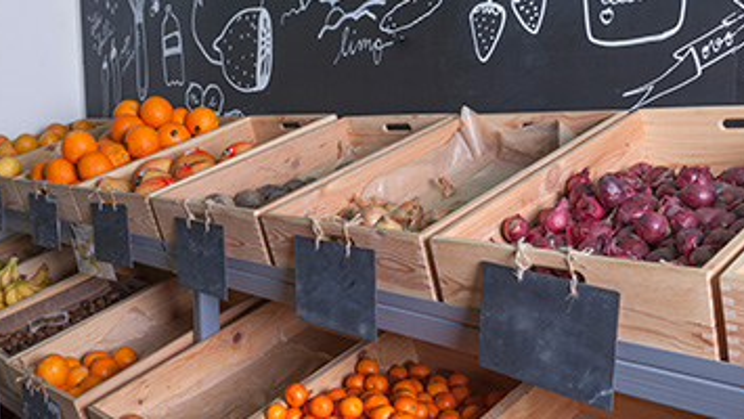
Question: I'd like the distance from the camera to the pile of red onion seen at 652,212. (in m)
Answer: 1.40m

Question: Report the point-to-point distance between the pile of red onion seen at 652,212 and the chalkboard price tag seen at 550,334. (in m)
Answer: 0.35m

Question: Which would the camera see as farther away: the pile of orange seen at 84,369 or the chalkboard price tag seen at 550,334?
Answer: the pile of orange

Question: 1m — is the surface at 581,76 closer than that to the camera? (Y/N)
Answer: N

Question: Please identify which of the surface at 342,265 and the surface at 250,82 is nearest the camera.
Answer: the surface at 342,265

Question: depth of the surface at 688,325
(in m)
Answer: 1.10m

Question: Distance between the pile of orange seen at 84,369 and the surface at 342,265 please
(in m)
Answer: 0.95m

